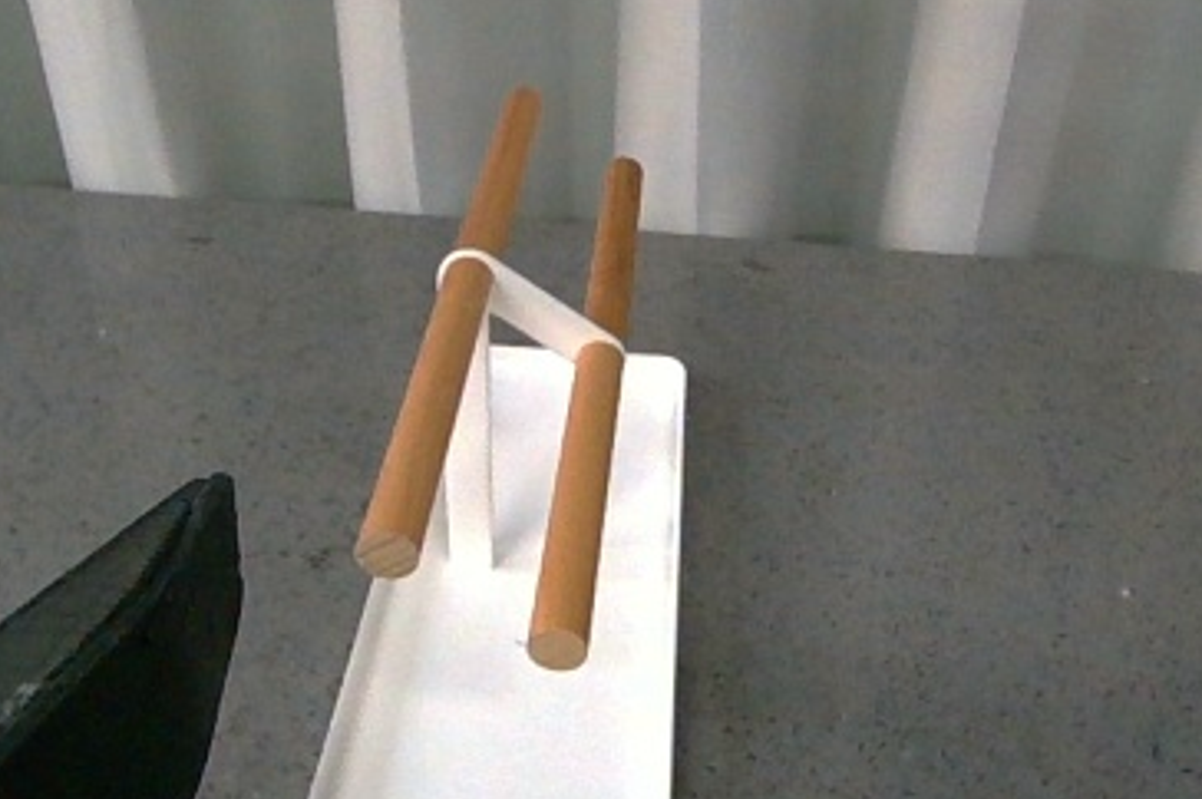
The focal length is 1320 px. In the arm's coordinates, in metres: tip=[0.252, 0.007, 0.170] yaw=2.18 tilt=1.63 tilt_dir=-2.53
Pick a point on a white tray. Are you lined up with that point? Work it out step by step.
White tray: at (500, 751)
Going straight down, the gripper lands: below the picture
Offset right in the picture ≈ -0.047 m
Offset up in the picture ≈ 0.214 m
Picture right, in the arm's axes = (cos(yaw), sin(yaw)) = (cos(2.18), sin(2.18)) = (-0.572, 0.820)
Picture up, in the arm's axes = (-sin(yaw), cos(yaw)) = (-0.820, -0.572)
Move = offset right * picture right + offset up * picture up = -0.047 * (-0.572, 0.820) + 0.214 * (-0.820, -0.572) = (-0.149, -0.161) m
Goal = tip + move = (0.252, 0.007) + (-0.149, -0.161) = (0.103, -0.154) m
Distance to move = sqrt((-0.149)^2 + (-0.161)^2) = 0.219 m
Lined up (within 0.02 m)? 0.219 >= 0.02, so no
